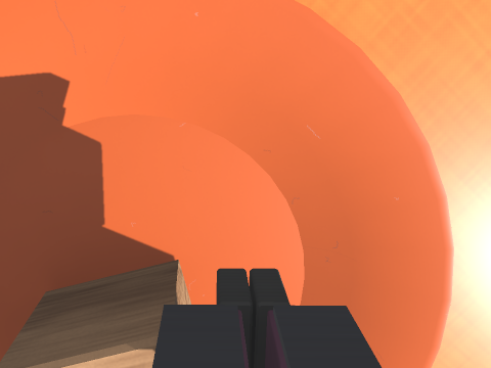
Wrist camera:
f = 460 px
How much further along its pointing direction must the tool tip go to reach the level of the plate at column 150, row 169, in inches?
Looking down the gripper's axis, the fingertips are behind the plate at column 150, row 169 by 1.6 inches.

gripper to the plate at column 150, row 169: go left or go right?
Relative to the gripper, the plate at column 150, row 169 is on the left.

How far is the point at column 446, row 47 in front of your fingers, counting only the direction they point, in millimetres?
The gripper's remaining advance to be level with the point at column 446, row 47 is 46 millimetres.

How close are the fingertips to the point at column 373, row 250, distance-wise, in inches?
The distance from the fingertips to the point at column 373, row 250 is 2.1 inches.

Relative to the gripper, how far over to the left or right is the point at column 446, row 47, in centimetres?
Relative to the jaws, the side-to-side position of the point at column 446, row 47 is 6.5 centimetres right.

